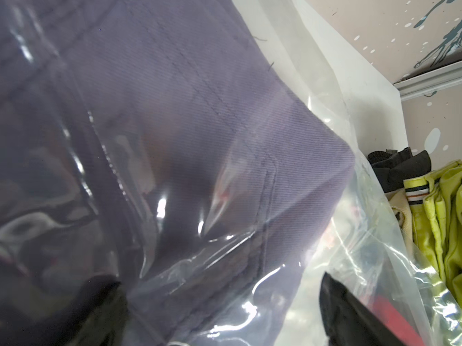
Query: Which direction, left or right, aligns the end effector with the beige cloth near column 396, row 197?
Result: right
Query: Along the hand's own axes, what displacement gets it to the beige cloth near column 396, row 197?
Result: 22.1 centimeters right; 8.3 centimeters down; 17.9 centimeters forward
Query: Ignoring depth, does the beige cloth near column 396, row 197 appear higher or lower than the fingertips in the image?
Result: higher
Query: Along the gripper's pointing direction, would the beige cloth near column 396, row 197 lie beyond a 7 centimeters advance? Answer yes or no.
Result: yes
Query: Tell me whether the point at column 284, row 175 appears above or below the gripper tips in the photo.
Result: above
